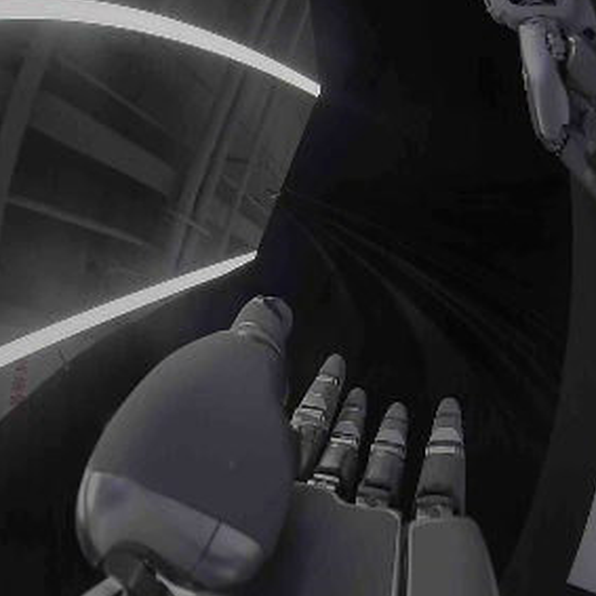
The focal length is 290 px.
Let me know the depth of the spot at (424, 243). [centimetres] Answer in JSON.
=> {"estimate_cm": 109.6}
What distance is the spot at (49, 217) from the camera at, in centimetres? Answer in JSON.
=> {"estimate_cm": 141.7}
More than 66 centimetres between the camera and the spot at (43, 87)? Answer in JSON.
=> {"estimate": true}
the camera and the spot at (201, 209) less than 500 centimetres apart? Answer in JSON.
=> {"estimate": true}
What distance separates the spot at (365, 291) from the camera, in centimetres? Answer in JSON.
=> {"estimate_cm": 104.3}
